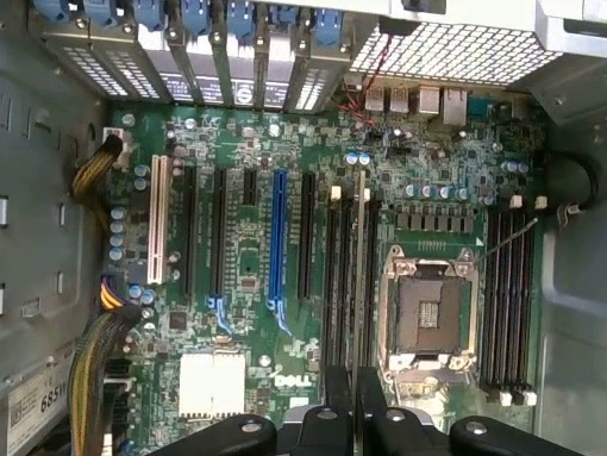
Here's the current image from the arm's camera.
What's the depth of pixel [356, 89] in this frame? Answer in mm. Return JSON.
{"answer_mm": 317}

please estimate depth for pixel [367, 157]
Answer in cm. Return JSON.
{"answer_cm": 33.4}

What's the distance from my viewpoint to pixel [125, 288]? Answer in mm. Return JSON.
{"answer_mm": 321}

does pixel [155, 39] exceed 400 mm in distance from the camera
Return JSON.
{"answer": false}

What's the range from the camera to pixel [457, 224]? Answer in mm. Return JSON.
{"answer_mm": 344}

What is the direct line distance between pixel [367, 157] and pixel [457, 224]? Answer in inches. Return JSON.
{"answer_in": 3.3}

